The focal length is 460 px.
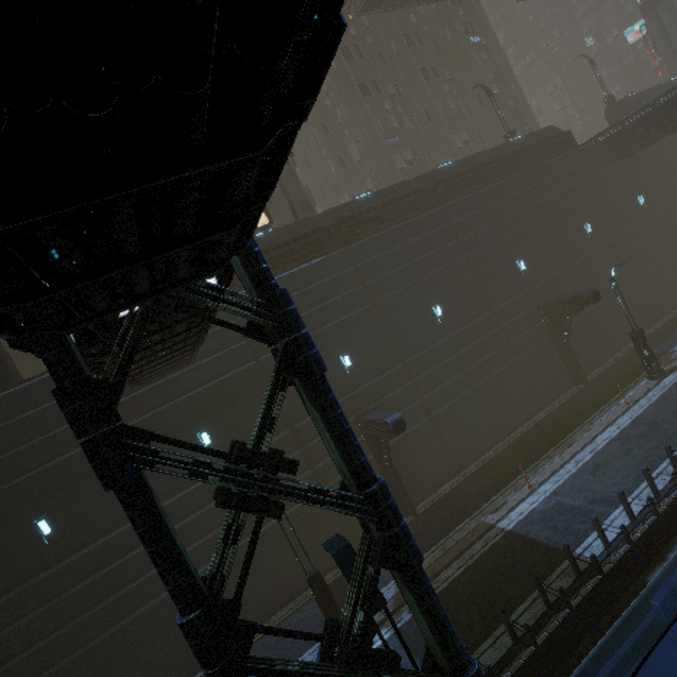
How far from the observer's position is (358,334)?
2114cm

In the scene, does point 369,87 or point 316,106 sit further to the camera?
point 316,106

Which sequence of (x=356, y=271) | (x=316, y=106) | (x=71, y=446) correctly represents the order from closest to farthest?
(x=71, y=446), (x=356, y=271), (x=316, y=106)

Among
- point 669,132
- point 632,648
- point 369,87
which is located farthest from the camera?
point 369,87

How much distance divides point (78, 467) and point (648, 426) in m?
21.0

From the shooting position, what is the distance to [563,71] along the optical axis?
6612 cm

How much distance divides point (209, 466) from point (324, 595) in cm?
1057

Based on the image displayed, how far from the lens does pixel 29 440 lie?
1680 centimetres

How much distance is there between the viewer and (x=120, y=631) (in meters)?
16.7

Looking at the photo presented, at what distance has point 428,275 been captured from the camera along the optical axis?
22.5m

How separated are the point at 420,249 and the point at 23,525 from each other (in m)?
19.0

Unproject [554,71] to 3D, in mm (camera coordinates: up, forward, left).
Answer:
(40906, 67474, -33272)

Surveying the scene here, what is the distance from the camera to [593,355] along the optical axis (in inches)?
1010

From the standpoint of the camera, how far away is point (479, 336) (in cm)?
2309

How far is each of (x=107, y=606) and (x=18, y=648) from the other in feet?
8.45

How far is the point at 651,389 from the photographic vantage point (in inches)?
777

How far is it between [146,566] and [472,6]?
49583mm

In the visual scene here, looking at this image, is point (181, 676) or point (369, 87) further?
point (369, 87)

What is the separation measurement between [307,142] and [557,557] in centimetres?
3702

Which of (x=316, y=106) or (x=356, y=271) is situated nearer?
(x=356, y=271)

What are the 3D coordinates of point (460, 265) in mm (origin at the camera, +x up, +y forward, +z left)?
(3790, 23227, -6364)

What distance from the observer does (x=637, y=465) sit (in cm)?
1519

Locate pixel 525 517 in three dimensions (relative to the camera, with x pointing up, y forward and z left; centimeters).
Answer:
(-618, 1575, -658)
